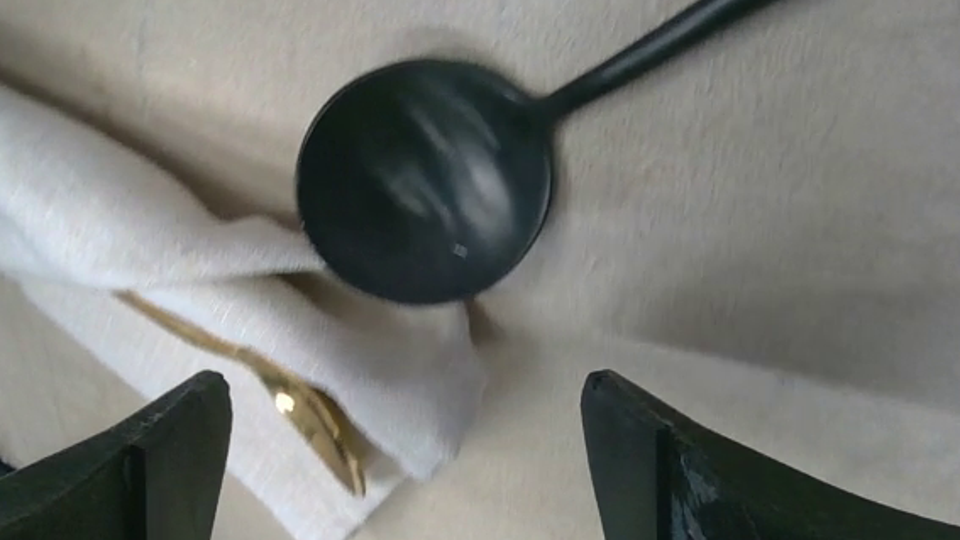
Question: How far forward along the gripper's axis does the dark utensil at pixel [427, 154] sit relative to the gripper's fingertips? A rough figure will do. Write numbers in words.
Answer: three centimetres

Question: How far in front of the end effector tip, along its axis, is the cloth at pixel [48, 205]? A rough figure will do. Write numbers in words.
Answer: six centimetres

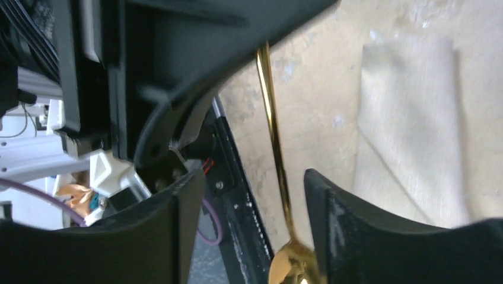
Question: How far forward along the gripper's axis does the cloth at pixel [409, 163] sit relative to the gripper's fingertips? A rough figure will do. Write numbers in words.
Answer: six centimetres

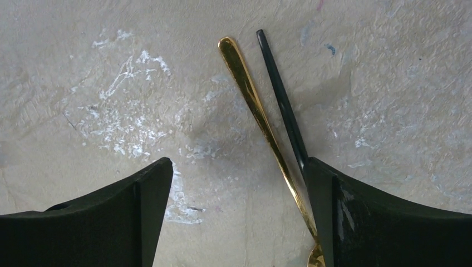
Question: How far forward along the gripper's axis does the gold spoon at pixel [228, 48] sit relative to the gripper's fingertips? A rough figure will do. Write numbers in words.
Answer: five centimetres

